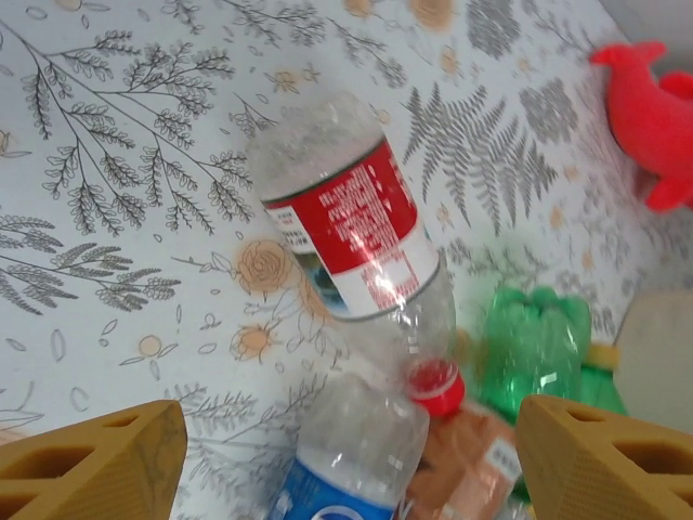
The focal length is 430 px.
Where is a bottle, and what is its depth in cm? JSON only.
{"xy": [362, 436], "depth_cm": 21.0}
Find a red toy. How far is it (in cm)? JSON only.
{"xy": [651, 114], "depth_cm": 35.3}
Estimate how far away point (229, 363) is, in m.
0.210
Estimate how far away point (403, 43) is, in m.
0.261
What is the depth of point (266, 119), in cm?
21.7
